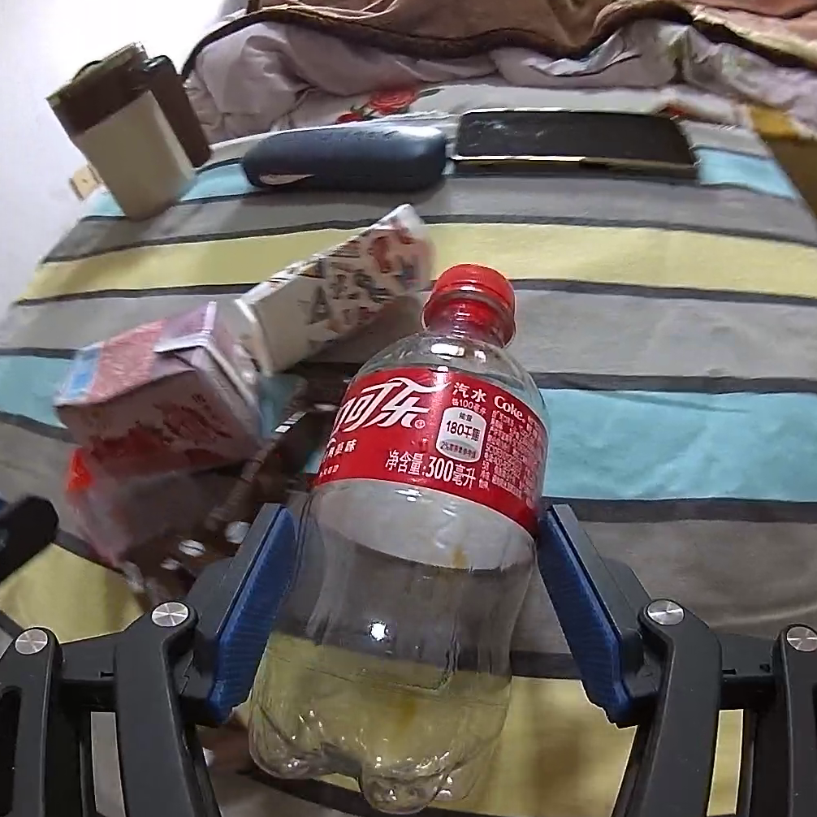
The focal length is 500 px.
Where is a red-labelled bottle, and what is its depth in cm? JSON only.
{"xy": [384, 679], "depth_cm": 8.8}
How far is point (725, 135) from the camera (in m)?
0.275
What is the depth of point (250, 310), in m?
0.163
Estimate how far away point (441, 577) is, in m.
0.096
